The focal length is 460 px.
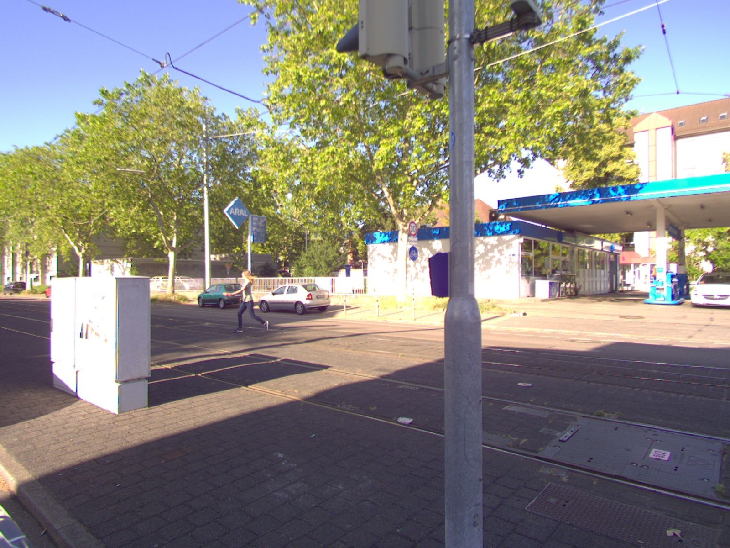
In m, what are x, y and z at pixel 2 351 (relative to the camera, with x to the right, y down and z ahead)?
(-7.24, 1.52, 8.73)

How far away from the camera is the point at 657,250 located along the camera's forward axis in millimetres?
51044

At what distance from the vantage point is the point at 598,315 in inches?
672

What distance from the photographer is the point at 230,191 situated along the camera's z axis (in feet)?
106

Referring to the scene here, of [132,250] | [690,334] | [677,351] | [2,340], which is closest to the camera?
[677,351]

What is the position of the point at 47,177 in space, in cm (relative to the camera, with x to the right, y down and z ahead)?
(-2736, -809, 3779)

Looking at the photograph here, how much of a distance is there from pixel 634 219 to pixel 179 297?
28.9m

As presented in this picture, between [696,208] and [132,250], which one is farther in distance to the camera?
[132,250]

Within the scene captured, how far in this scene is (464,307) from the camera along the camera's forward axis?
19415 millimetres

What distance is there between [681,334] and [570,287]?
47.1 feet

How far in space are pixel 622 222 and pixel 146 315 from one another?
29.8 metres

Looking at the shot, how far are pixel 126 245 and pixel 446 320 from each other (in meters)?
59.9

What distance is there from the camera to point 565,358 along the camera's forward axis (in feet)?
26.4

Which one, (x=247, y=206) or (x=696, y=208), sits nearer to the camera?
(x=696, y=208)

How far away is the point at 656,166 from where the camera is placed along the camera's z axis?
168 feet

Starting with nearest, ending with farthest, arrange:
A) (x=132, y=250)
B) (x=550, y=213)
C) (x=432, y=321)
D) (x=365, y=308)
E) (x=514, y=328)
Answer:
(x=514, y=328) → (x=432, y=321) → (x=365, y=308) → (x=550, y=213) → (x=132, y=250)

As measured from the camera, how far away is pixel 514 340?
35.3 ft

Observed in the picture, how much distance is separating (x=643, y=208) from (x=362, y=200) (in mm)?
13874

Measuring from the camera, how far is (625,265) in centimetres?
5195

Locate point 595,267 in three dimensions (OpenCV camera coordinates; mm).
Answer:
(17527, -494, 35731)

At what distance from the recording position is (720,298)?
1933 centimetres

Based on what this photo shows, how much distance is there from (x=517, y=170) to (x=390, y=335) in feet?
43.2
